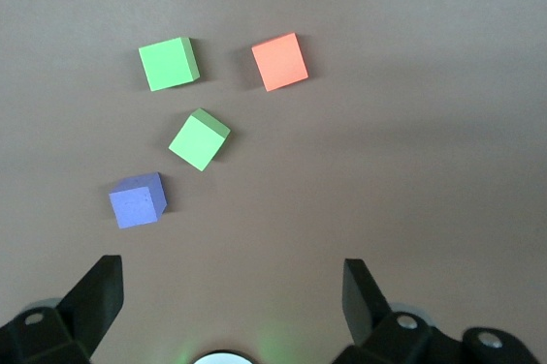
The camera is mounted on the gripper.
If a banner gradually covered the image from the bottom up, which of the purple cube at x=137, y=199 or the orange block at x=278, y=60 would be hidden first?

The purple cube

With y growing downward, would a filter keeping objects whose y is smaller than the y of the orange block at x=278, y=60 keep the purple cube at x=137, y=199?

No

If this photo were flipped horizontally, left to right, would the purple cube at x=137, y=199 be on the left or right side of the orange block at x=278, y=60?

Right

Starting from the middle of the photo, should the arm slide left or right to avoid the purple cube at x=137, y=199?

Right

